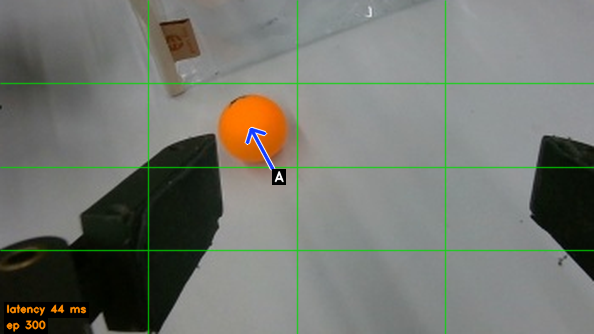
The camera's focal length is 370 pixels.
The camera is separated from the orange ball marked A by 20.3 centimetres.
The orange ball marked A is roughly 3.9 centimetres across.
